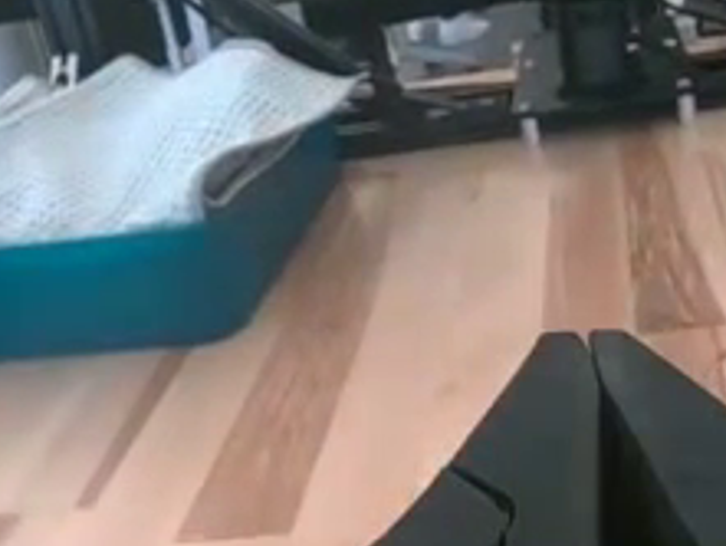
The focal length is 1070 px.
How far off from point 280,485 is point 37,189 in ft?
0.759

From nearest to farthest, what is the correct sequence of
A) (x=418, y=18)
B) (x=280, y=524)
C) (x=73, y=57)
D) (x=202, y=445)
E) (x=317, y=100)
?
1. (x=280, y=524)
2. (x=202, y=445)
3. (x=317, y=100)
4. (x=73, y=57)
5. (x=418, y=18)

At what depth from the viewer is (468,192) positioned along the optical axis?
2.174ft

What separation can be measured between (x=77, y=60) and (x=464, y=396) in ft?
1.463

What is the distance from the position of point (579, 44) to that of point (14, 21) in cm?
48.3

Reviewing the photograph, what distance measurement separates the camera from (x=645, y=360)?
9.6 cm

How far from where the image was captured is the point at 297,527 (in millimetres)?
402

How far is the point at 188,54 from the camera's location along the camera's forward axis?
77.0 cm

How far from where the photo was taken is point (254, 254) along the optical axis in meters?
0.575

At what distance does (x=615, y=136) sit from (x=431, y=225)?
16.0cm

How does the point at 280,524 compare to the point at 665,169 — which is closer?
the point at 280,524

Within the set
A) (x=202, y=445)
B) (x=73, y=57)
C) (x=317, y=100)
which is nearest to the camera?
(x=202, y=445)

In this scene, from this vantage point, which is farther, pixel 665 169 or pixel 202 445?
pixel 665 169

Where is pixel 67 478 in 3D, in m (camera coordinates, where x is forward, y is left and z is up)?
(0.467, 0.122, -0.085)

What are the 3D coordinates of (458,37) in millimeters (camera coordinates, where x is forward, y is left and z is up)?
(1134, -105, 254)

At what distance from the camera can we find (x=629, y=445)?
7.9 centimetres

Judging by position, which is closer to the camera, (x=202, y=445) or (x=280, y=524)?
(x=280, y=524)

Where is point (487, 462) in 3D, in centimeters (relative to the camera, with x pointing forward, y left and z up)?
(7.6, -0.9, -1.3)

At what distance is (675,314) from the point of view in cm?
47.3

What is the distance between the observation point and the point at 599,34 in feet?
2.294

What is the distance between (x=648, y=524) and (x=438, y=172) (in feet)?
2.089

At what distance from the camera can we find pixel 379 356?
501 millimetres

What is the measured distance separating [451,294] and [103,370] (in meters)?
0.178
